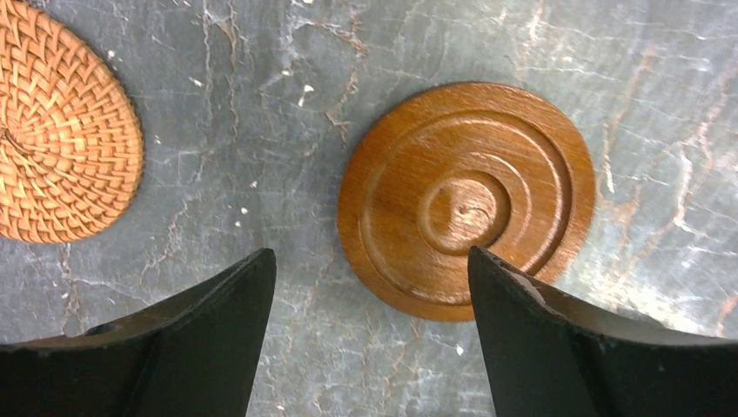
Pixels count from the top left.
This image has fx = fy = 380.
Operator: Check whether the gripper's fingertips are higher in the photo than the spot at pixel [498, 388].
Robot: Yes.
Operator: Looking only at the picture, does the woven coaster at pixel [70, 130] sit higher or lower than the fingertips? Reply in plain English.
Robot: The woven coaster at pixel [70, 130] is higher in the picture.
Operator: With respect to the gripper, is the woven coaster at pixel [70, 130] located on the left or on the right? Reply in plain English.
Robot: The woven coaster at pixel [70, 130] lies to the gripper's left.
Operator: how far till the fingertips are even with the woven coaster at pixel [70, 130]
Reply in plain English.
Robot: The woven coaster at pixel [70, 130] lies ahead of the gripper tips, along the gripper axis, by 1.5 in.
